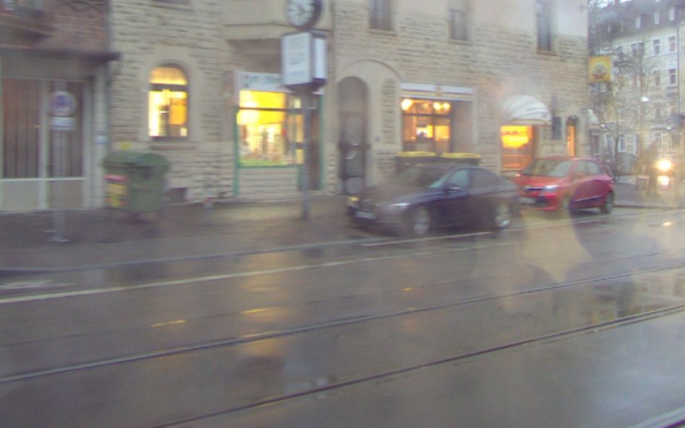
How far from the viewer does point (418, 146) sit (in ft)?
81.3

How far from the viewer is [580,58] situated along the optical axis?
32076mm

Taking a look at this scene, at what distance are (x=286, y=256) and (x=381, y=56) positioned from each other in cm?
710

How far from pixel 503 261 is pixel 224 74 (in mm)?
11722

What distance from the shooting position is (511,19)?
29233 millimetres

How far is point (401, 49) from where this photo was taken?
25.2 m

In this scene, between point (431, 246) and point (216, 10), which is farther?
point (216, 10)

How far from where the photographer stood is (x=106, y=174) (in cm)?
1577

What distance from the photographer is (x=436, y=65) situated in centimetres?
2639

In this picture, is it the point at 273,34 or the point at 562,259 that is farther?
the point at 273,34

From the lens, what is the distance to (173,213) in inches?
641

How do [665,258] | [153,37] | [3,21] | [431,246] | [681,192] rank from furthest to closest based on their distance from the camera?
[681,192], [153,37], [3,21], [431,246], [665,258]

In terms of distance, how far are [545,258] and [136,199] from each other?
330 inches

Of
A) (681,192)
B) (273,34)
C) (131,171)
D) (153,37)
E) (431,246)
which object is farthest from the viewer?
(681,192)

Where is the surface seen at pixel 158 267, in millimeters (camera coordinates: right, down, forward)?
(-3889, 1077, 16035)

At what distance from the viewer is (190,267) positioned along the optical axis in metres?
20.3

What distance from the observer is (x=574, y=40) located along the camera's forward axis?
31921mm

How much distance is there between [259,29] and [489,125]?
11108mm

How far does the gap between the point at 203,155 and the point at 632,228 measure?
35.0ft

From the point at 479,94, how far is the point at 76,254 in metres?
19.5

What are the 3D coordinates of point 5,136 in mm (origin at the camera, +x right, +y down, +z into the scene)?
(-7840, -1711, 17075)

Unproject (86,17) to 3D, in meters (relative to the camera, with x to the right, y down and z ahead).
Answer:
(-6.29, -4.60, 17.93)

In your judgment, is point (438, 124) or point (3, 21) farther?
point (438, 124)
